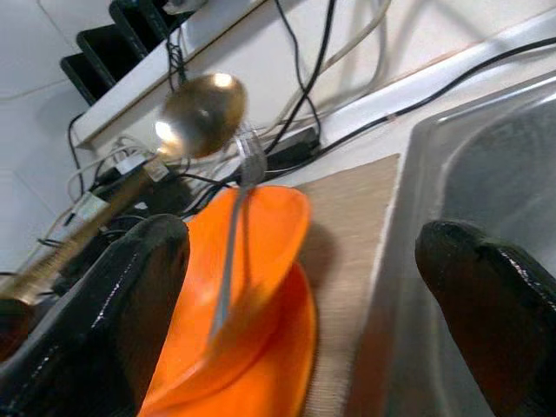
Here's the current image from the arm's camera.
Q: Work out how far the bowl at (251, 260) is from the camera's viewpoint.
A: Approx. 24.5 centimeters.
Q: What is the distance between the camera and pixel (82, 188)?
A: Approx. 68.5 centimeters.
Q: Not the pixel distance, the real one: how far is the bowl at (251, 260) from pixel (254, 254)?
A: Approx. 0.4 centimeters.
Q: Report the depth difference of pixel (508, 43) with respect to pixel (290, 326).
A: Approx. 16.6 centimeters.
Q: From the camera's point of view, is pixel (284, 72) or pixel (102, 143) farther away?
A: Pixel (102, 143).
Q: What depth would a depth sensor at the camera report for pixel (251, 57)?
A: Approx. 48.0 centimeters.
Q: camera to pixel (254, 254) distance pls
A: Approx. 24.7 centimeters.
